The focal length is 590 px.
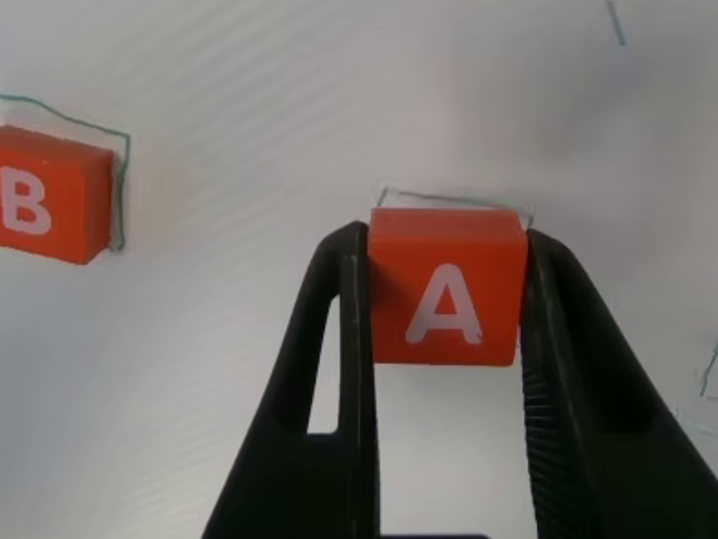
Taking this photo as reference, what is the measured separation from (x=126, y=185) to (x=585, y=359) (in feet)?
0.432

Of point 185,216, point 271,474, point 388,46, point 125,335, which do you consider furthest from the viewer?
point 125,335

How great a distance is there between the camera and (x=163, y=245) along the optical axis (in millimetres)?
175

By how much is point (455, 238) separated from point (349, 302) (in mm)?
24

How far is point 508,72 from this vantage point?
14.4cm

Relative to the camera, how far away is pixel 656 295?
167 millimetres

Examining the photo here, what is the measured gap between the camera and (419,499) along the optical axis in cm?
21.1

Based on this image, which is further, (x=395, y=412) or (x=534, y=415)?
(x=395, y=412)

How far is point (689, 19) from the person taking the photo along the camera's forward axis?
0.134 m

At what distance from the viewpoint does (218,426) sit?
205mm

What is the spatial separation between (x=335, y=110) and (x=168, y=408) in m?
0.117

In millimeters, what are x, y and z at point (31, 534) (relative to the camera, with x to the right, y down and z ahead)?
(-129, 105, 238)

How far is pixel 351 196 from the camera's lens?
6.40 inches

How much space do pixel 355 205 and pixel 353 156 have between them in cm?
1.4

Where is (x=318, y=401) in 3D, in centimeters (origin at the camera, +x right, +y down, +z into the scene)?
(-1.3, 4.3, 19.5)

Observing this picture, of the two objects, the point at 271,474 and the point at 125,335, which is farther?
the point at 125,335

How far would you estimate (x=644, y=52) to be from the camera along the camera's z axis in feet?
0.455

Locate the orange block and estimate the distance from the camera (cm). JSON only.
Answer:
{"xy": [444, 287], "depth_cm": 11.3}
